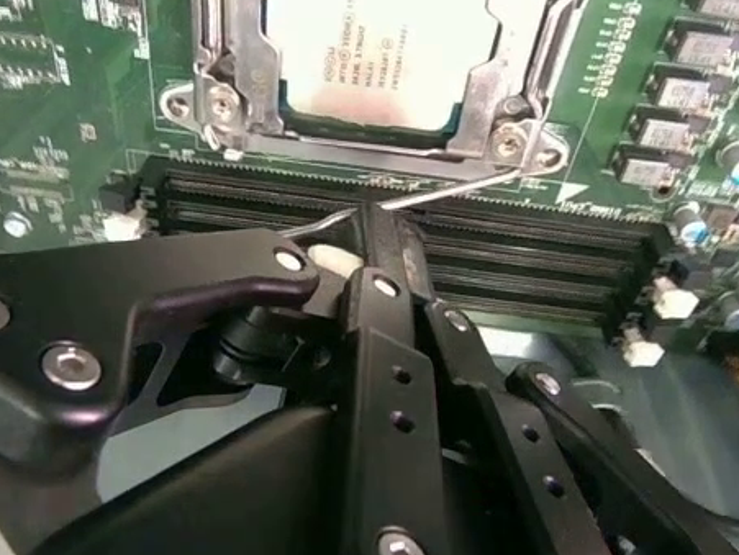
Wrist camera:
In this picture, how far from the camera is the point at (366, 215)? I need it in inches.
Looks like 5.9 in.
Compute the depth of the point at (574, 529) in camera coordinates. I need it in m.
That's 0.080 m.
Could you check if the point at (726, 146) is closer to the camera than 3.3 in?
No.
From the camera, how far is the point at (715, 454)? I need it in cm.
Roughly 18.7 cm.
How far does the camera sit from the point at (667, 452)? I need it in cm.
The point at (667, 452) sits about 18.6 cm away.
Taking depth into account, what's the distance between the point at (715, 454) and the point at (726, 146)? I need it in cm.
Approximately 8.6 cm.
